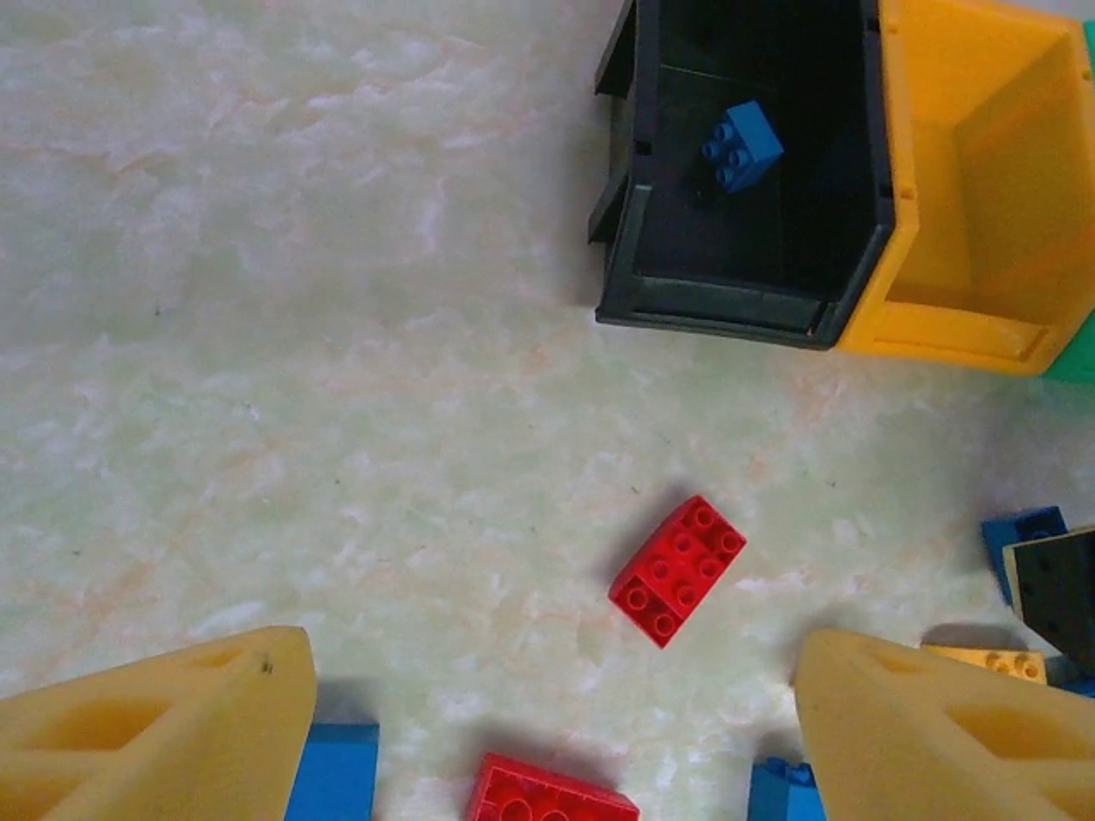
A gripper closing on the blue lego at <743, 149> needs an opening of about 3.3 cm.
The black bin at <770, 260> appears at a camera distance of 36.4 cm.
For the blue lego at <743, 149> versus the blue brick at <784, 794>, closer to the camera is the blue brick.
